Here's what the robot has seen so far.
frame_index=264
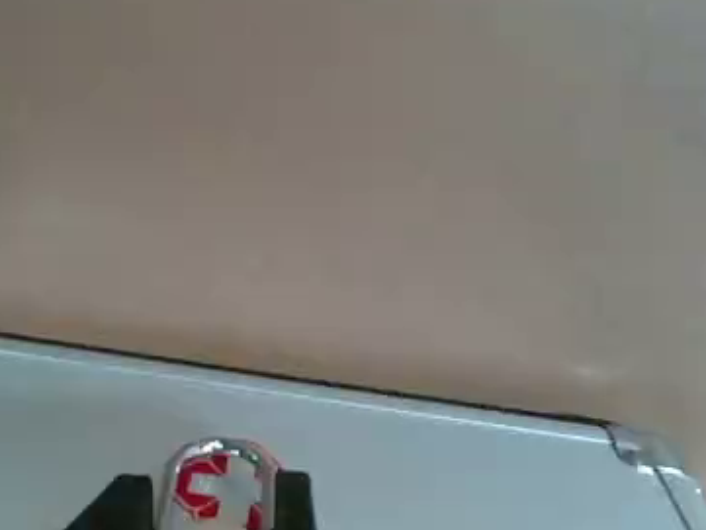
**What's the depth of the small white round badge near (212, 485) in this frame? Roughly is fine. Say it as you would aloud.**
Seven inches

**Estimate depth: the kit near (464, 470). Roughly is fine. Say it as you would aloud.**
Eight inches

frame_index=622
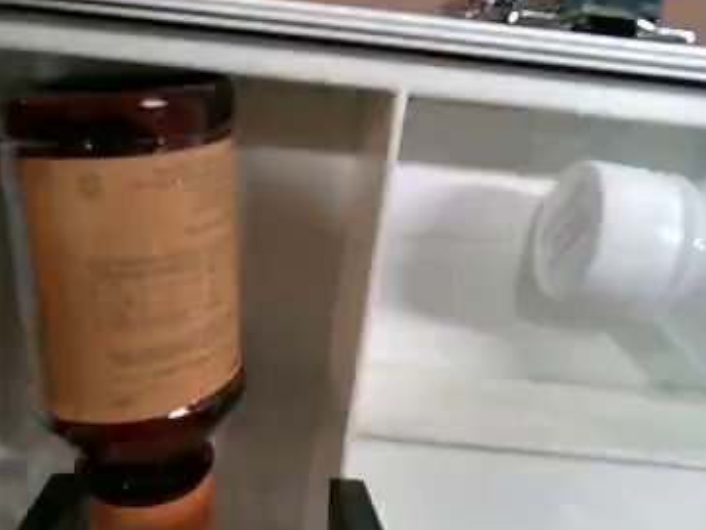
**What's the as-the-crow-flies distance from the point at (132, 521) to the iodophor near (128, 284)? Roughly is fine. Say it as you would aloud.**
Two inches

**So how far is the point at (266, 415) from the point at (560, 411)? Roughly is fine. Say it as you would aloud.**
Three inches

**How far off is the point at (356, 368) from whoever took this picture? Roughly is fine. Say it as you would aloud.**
Six inches

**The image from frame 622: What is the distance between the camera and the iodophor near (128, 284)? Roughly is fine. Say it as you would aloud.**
Five inches

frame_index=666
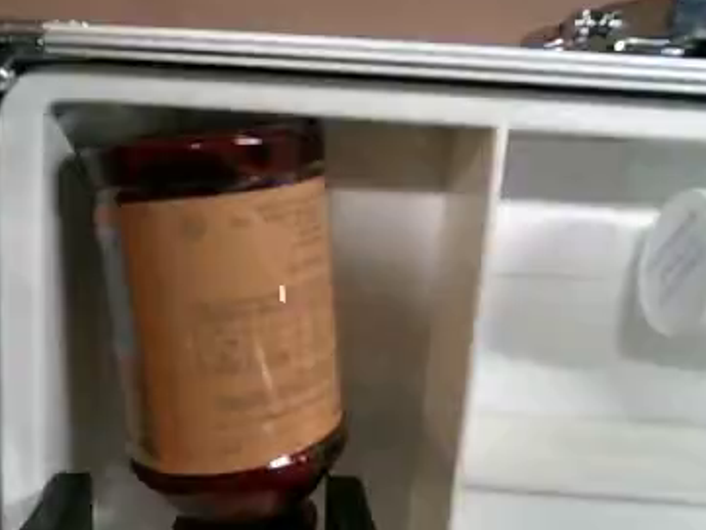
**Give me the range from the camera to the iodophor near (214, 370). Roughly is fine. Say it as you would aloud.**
Five inches

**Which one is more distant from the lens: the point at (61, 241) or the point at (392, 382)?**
The point at (392, 382)

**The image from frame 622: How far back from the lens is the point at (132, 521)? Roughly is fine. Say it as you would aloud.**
Five inches

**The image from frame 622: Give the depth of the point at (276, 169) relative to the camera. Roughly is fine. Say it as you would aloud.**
Seven inches

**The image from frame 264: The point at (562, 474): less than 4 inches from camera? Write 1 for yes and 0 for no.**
0

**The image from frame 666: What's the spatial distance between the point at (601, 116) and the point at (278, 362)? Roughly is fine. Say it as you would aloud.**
Three inches

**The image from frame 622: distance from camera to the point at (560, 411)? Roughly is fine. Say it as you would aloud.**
Seven inches

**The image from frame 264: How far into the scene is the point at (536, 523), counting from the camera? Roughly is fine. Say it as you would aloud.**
Seven inches

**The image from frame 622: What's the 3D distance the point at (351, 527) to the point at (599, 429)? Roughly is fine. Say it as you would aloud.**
Three inches

